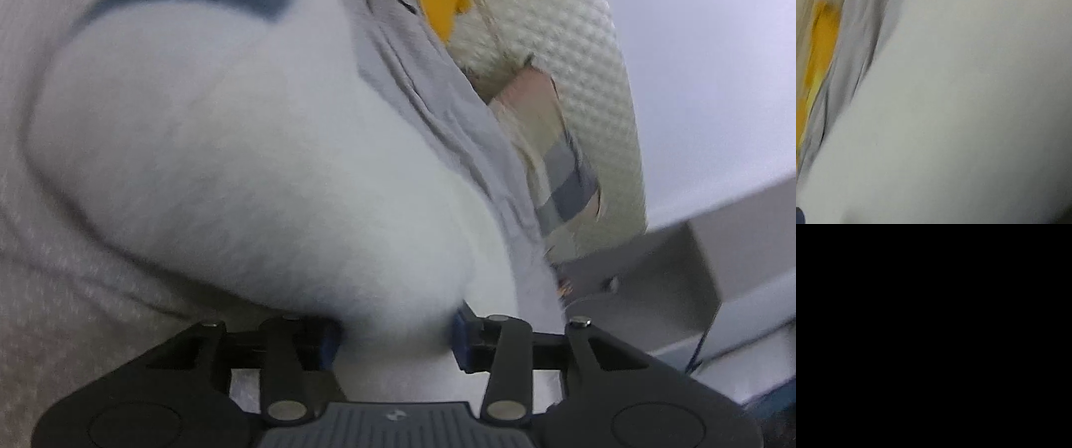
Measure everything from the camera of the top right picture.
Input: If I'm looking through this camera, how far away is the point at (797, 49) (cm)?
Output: I'd say 103.0 cm.
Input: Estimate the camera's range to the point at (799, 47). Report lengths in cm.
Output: Its depth is about 102.8 cm.
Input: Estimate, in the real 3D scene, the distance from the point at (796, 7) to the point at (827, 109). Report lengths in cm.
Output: About 52.4 cm, straight-line.
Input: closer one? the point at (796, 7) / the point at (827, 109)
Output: The point at (827, 109), by the look of it.
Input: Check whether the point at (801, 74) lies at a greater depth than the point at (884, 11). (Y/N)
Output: Y
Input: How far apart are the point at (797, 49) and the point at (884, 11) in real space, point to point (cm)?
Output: Looks like 66.1 cm.
